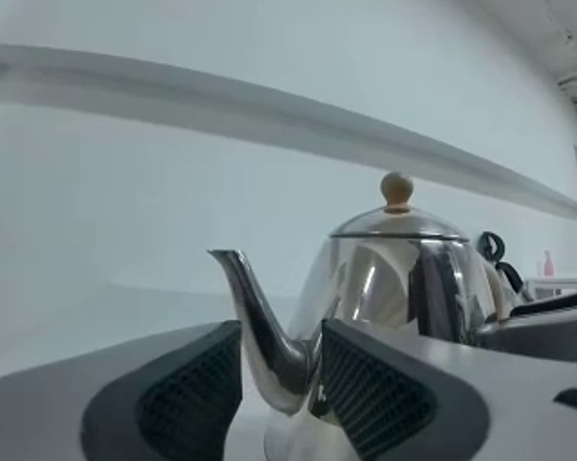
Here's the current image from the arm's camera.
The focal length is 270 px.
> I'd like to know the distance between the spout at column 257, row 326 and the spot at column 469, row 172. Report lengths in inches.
68.7
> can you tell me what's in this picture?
a shiny metal kettle with a round wooden knob sits in front of a pale wall, with two dark gripper fingers in the foreground.
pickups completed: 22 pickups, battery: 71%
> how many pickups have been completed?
22 pickups
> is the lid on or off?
the lid is on.
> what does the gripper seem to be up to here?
reaching for a kettle
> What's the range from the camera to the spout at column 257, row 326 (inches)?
5.7
